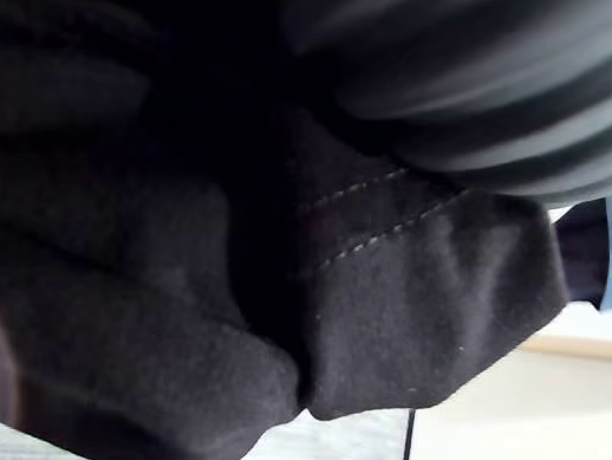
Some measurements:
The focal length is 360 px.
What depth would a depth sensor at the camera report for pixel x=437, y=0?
around 8.0 cm
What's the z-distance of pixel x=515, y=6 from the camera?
around 7.5 cm
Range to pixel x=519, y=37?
around 7.9 cm
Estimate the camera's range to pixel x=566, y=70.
around 8.4 cm
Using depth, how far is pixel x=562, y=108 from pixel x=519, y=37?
around 2.5 cm
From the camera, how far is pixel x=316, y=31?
around 7.3 cm
